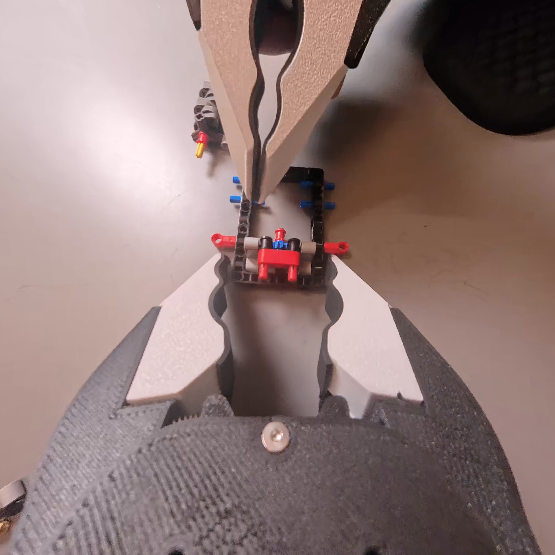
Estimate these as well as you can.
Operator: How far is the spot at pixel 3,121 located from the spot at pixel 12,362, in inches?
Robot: 7.3 in.
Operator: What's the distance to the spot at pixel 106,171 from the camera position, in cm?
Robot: 17.0 cm.
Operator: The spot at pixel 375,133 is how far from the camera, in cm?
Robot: 18.6 cm.
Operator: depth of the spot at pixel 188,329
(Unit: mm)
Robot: 81 mm.
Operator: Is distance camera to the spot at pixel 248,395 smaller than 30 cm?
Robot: Yes.
